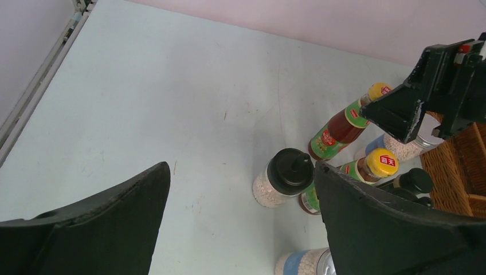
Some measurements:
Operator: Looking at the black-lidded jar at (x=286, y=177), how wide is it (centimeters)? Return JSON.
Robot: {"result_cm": 5.8}
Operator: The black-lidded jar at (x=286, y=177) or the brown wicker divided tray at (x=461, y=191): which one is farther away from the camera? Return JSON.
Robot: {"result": "brown wicker divided tray"}
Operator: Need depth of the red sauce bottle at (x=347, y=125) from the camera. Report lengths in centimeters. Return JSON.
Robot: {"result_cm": 37.9}
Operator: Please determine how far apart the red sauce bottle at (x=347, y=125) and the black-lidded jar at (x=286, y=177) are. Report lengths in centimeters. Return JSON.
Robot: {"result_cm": 13.7}
